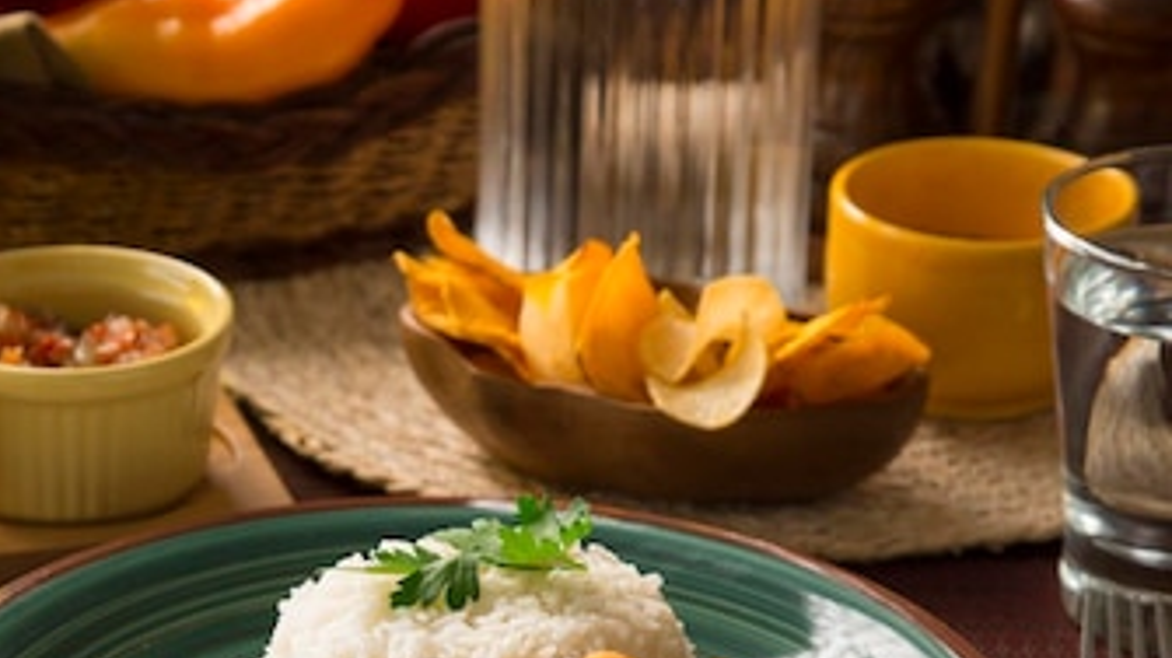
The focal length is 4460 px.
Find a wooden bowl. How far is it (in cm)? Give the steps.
Position in the image: (652, 435)
Edge pixels: (435, 400), (890, 456)
Apparent size = √((890 − 435)² + (456 − 400)²) = 458 px
Physical size ≈ 12.7 cm
Distance from the camera = focal length × physical size ÷ apparent size = 4460 × 12.7 ÷ 458 = 123.7 cm
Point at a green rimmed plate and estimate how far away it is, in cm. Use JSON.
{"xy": [225, 628], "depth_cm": 114.2}
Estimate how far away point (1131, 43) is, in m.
1.400
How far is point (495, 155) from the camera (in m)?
1.387
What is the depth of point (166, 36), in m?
1.360
